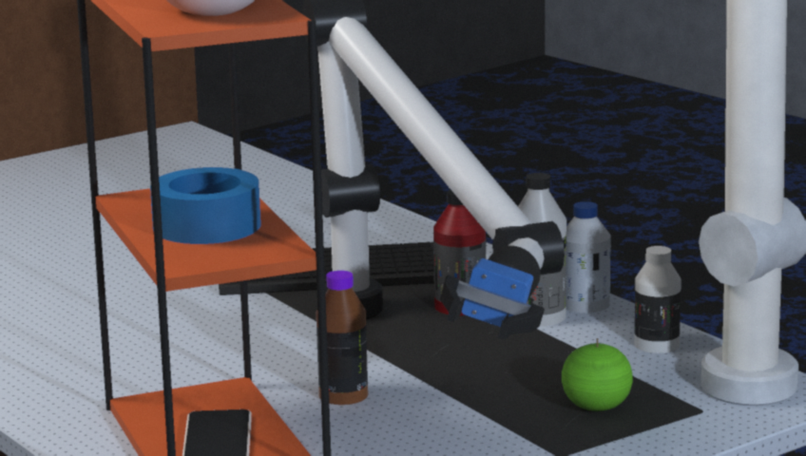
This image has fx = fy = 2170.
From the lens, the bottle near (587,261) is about 2.7 meters away.
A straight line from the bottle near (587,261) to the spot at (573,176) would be 3.3 meters long.
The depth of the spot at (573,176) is 6.0 meters.
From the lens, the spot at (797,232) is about 2.4 meters away.
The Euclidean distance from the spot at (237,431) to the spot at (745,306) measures 0.6 meters.
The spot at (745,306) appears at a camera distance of 2.5 meters.
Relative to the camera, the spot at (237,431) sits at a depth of 2.4 meters.
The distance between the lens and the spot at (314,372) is 2.6 meters.
